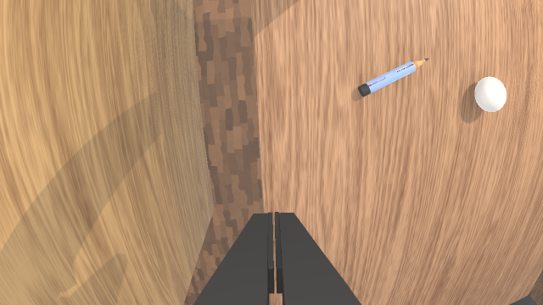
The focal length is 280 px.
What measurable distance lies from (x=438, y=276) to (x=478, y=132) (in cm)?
33.7

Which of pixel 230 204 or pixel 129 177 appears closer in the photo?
pixel 129 177

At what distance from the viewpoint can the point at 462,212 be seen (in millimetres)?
442

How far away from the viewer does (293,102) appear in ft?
1.224

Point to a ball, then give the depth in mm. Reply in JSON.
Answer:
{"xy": [490, 94], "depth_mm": 317}

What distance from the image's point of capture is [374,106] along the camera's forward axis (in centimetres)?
37.5

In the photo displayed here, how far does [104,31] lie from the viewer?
452mm

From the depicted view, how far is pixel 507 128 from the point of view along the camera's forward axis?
0.384 metres

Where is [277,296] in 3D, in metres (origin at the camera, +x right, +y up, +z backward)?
(0.013, -0.288, -0.501)

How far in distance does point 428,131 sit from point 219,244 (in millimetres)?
1372

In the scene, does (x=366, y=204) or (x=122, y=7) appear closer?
(x=366, y=204)

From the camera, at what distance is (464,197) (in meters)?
0.431

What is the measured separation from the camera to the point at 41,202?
290 mm

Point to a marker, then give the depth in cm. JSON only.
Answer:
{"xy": [390, 77], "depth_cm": 34.5}

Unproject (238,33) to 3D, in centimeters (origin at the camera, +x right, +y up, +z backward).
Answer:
(-14.4, 52.6, -113.3)

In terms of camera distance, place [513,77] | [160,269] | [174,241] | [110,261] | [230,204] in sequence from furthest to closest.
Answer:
[230,204] > [174,241] > [160,269] > [110,261] > [513,77]

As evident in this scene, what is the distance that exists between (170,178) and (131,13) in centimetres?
50.4

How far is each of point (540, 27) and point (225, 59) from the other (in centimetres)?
114.4

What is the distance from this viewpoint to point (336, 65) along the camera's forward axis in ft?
1.167
